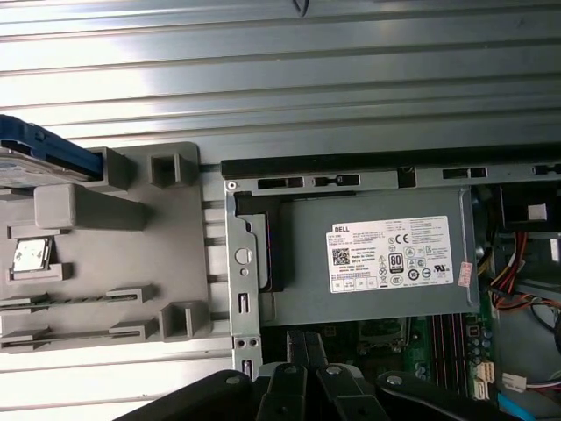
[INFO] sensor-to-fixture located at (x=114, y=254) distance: 36 cm.
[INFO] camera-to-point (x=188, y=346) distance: 37 cm.
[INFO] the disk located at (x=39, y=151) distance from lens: 24 cm.
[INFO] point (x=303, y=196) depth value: 21 cm.
